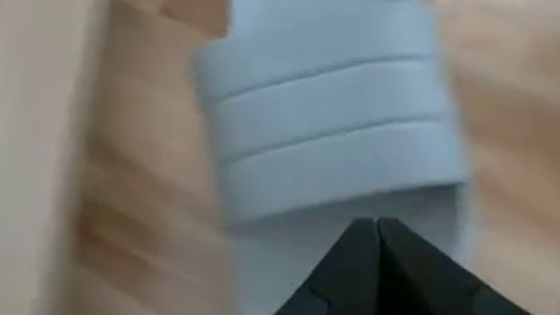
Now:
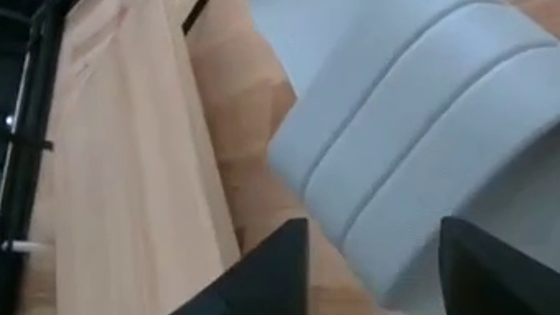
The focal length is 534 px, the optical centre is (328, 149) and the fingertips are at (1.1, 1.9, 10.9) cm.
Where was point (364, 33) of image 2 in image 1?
[340, 27]
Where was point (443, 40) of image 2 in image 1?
[399, 77]
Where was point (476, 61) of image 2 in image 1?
[414, 110]
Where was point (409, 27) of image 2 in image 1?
[379, 49]
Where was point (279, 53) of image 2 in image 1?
out of view
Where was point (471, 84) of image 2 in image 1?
[397, 122]
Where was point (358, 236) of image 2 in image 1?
[247, 169]
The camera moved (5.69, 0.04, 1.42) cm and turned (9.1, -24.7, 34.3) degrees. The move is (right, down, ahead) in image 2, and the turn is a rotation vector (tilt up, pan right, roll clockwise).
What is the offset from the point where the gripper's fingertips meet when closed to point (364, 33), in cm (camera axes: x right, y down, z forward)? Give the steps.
Match in image 1: (340, 27)
Lens distortion: small
With the camera's turn undone = (340, 27) rotated by (-9.1, 24.7, -34.3) degrees = (517, 49)
Shift in x = 517 - 364 = 153 px
Pixels from centre = 517 - 328 = 189 px
Depth = (focal length × move right - pixels from centre × move ahead) / shift = (534 × 5.69 - 189 × 1.42) / 153 = (3038.46 - 268.38) / 153 = 2770.08 / 153 = 18.1 cm
Right of the camera = (x - centre x) × depth / focal length = (364 - 328) × 18.1 / 534 = 1.2 cm
Down from the camera = (y - centre y) × depth / focal length = (33 - 149) × 18.1 / 534 = -3.9 cm
From the fingertips = (right, down, depth) - fingertips = (1.2, -3.9, 18.1) - (1.1, 1.9, 10.9) = (0.1, -5.8, 7.2) cm
Between the fingers? no
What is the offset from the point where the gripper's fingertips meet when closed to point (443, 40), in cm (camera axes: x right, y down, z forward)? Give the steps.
Match in image 1: (399, 77)
Lens distortion: small
With the camera's turn undone = (399, 77) rotated by (-9.1, 24.7, -34.3) degrees = (608, 50)
Shift in x = 608 - 443 = 165 px
Pixels from centre = 608 - 328 = 280 px
Depth = (focal length × move right - pixels from centre × move ahead) / shift = (534 × 5.69 - 280 × 1.42) / 165 = (3038.46 - 397.6) / 165 = 2640.86 / 165 = 16.0 cm
Right of the camera = (x - centre x) × depth / focal length = (443 - 328) × 16.0 / 534 = 3.4 cm
Down from the camera = (y - centre y) × depth / focal length = (40 - 149) × 16.0 / 534 = -3.3 cm
From the fingertips = (right, down, depth) - fingertips = (3.4, -3.3, 16.0) - (1.1, 1.9, 10.9) = (2.3, -5.2, 5.1) cm
Between the fingers? no
